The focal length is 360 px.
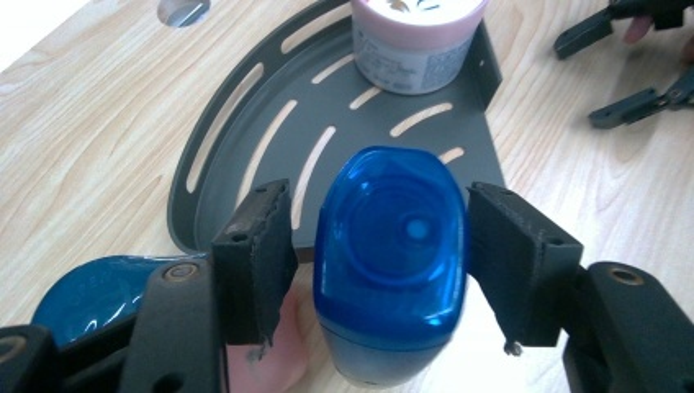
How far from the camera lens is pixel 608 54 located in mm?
298

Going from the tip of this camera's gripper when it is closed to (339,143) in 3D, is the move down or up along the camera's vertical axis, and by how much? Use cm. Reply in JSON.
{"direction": "up", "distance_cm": 4.8}

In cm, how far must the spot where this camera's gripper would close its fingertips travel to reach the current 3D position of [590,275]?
6.0

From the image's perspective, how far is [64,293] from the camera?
88 millimetres

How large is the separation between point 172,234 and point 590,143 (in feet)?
0.981

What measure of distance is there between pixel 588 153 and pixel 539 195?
5.5cm

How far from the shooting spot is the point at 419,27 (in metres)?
0.221

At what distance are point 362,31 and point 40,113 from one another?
0.270m

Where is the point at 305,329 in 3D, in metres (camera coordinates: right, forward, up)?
(-0.026, 0.223, -0.084)

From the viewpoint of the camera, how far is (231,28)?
1.044 feet

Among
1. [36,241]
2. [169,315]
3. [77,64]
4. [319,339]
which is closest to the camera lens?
[169,315]

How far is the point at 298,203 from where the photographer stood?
0.836 ft

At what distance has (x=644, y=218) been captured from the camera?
0.245 metres

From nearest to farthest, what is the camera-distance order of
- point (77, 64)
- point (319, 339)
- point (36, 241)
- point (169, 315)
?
point (169, 315) → point (319, 339) → point (36, 241) → point (77, 64)

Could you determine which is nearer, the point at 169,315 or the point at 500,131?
the point at 169,315

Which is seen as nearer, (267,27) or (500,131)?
(500,131)

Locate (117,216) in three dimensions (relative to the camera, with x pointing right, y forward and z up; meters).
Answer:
(-0.165, 0.254, -0.014)

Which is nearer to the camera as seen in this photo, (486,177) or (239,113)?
(486,177)

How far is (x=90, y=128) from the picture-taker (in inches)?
11.13

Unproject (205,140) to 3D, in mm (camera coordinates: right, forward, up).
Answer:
(-104, 260, 42)

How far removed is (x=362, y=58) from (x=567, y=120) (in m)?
0.166

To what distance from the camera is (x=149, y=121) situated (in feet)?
0.930

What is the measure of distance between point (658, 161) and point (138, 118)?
0.401m

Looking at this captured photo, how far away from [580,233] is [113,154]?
0.346 meters

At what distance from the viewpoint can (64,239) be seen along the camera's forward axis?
0.248m

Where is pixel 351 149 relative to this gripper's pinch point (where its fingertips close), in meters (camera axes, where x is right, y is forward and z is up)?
(-0.007, 0.156, 0.043)

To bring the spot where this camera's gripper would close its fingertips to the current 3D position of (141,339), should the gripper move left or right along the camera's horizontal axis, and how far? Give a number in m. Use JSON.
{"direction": "left", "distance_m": 0.040}
